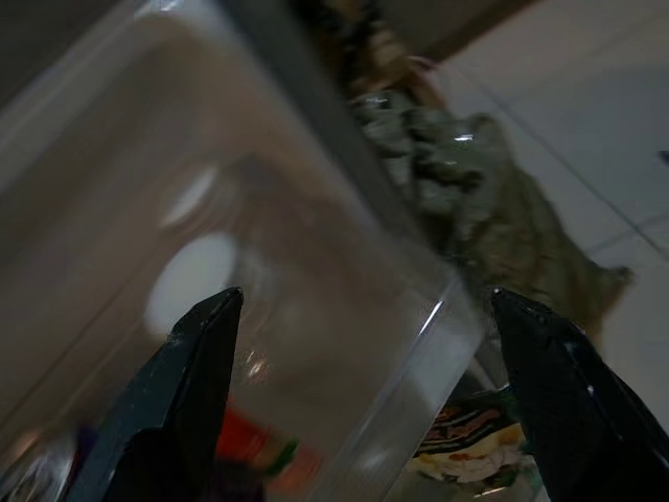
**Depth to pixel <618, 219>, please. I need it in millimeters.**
903 mm

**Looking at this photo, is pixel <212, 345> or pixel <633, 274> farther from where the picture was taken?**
pixel <633, 274>

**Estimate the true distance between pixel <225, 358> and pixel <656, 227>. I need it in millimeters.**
1042 mm

